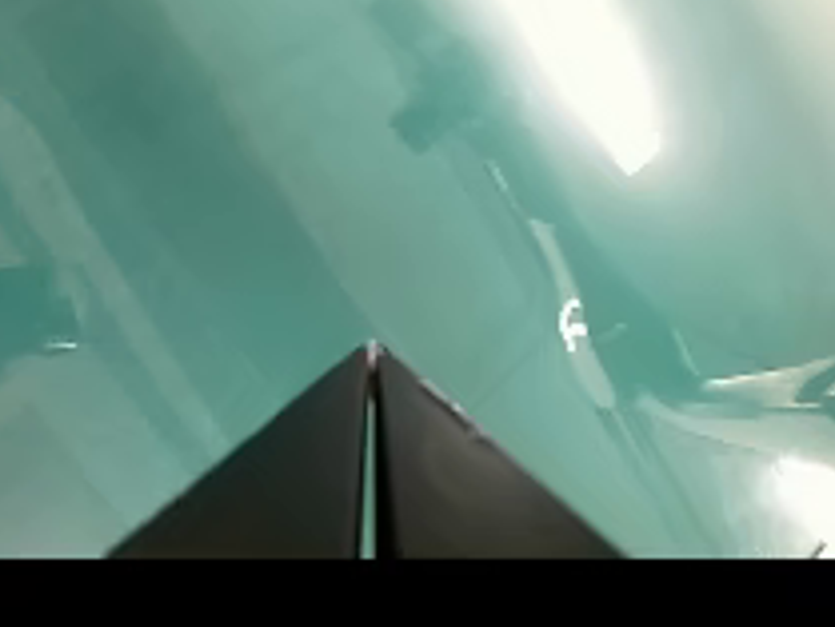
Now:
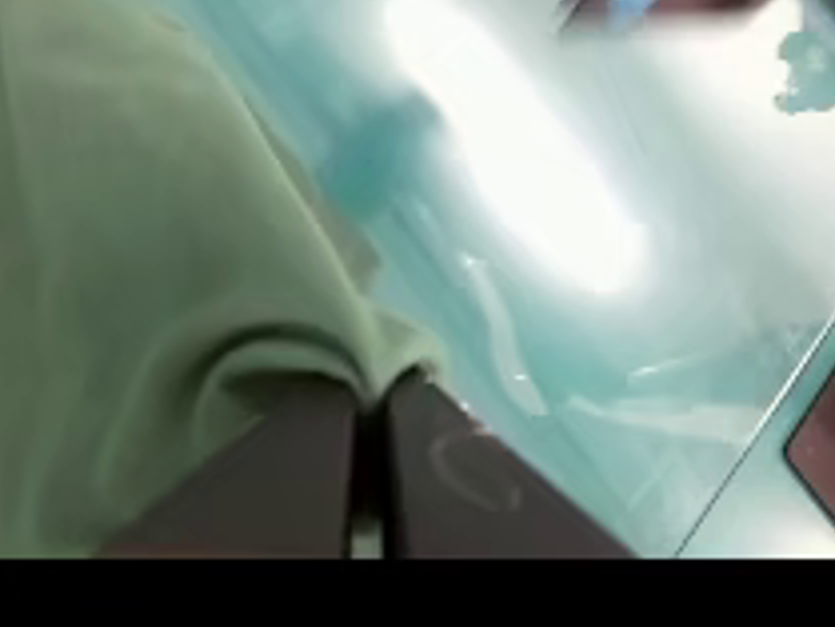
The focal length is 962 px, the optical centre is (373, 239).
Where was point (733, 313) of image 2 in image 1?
out of view
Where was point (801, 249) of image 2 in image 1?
out of view
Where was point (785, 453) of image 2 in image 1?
out of view
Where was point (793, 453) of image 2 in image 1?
out of view
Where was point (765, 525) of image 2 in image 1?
out of view
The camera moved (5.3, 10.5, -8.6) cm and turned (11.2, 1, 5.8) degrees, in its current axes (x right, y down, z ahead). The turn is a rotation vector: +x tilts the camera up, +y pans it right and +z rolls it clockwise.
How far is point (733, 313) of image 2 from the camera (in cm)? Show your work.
Same point in image 1: out of view, so can't triangulate
Depth ≈ 65.8 cm
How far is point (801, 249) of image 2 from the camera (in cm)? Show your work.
Same point in image 1: out of view, so can't triangulate
Depth ≈ 70.4 cm
